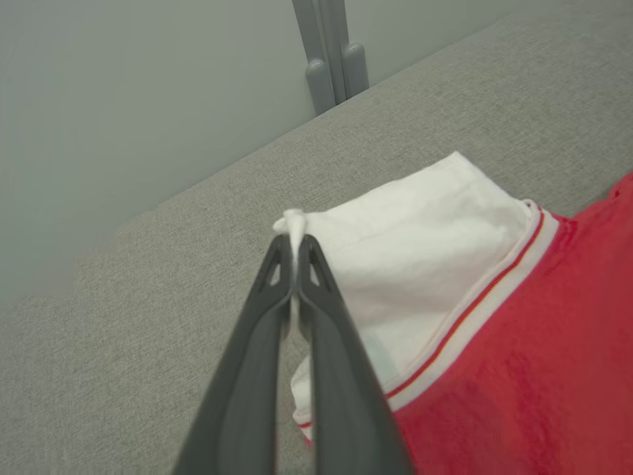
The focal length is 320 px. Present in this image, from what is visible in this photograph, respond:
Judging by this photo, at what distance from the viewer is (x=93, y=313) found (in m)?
0.237

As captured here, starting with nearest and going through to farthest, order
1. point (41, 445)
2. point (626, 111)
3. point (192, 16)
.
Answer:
1. point (41, 445)
2. point (626, 111)
3. point (192, 16)

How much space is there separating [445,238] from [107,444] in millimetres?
227

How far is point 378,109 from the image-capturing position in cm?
28.7

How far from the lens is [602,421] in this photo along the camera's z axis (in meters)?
0.139

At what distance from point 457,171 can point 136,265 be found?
0.787 ft

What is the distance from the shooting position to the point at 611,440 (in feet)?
0.444

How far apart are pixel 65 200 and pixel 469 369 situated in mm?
625

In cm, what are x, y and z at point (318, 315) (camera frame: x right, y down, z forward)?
(0.0, 1.9, 7.9)

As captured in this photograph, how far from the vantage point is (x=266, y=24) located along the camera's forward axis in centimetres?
45.8

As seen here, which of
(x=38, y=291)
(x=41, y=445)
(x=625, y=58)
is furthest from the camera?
(x=38, y=291)

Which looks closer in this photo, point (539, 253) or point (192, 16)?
point (539, 253)

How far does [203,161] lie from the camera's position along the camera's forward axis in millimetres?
586

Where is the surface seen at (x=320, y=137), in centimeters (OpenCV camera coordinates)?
(0.3, -8.9, 28.4)

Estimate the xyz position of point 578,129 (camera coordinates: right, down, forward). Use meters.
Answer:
(0.173, -0.071, 0.222)

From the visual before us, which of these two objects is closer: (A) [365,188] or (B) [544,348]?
(B) [544,348]

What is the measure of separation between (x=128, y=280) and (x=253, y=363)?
0.743 feet

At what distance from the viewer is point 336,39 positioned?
52.7cm

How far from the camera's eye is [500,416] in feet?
0.490

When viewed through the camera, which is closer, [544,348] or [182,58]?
[544,348]

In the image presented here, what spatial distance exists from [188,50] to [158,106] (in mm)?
97

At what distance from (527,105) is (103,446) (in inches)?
14.44

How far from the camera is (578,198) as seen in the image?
0.199 metres
